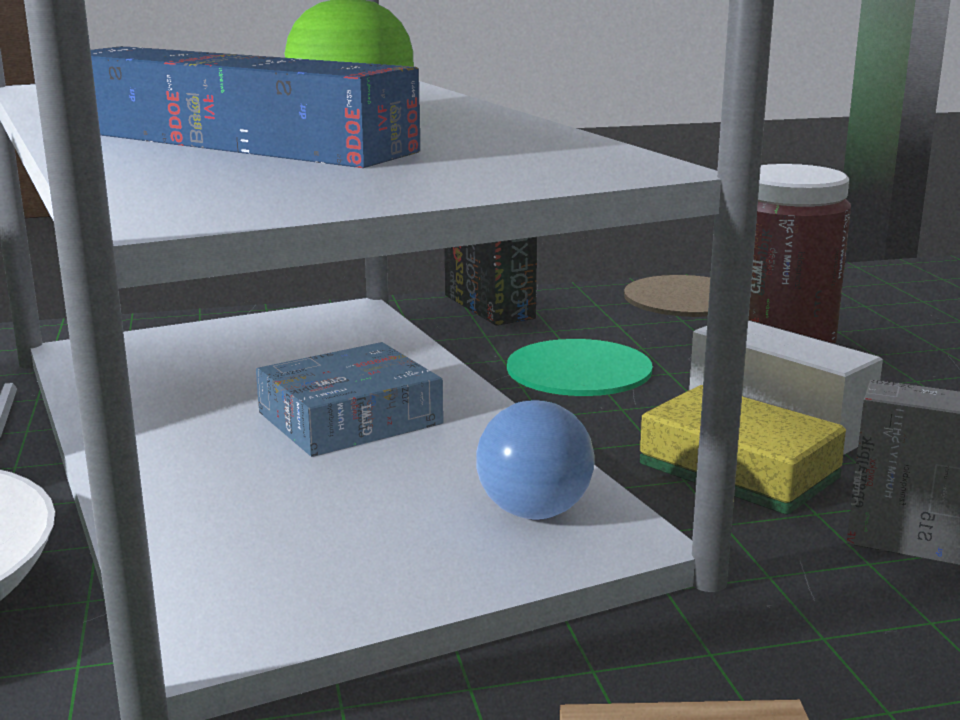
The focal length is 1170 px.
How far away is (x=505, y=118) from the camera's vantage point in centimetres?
61.6

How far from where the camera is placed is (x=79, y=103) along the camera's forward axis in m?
0.351

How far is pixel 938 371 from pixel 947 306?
0.502 feet

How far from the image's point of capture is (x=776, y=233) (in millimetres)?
780

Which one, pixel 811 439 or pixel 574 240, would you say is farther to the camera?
pixel 574 240

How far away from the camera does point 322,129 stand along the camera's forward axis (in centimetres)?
49.7

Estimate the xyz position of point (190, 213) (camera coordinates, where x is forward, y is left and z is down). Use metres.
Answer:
(0.418, 0.103, -0.052)

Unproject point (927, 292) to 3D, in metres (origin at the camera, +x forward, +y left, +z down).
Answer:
(0.955, -0.365, -0.055)

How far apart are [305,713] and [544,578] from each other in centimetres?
12.2

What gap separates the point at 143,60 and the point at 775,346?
14.96 inches

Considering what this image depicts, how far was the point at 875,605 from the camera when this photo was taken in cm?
52.0

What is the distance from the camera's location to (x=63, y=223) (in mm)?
362

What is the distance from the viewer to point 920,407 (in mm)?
535

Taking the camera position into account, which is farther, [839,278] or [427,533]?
[839,278]

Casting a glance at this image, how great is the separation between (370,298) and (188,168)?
0.405 meters

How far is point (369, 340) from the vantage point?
0.809 metres

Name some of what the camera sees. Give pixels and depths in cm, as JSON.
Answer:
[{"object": "jar", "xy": [800, 249], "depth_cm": 78.0}, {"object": "box", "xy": [259, 104], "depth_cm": 51.1}]

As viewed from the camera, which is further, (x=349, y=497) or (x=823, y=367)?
(x=823, y=367)
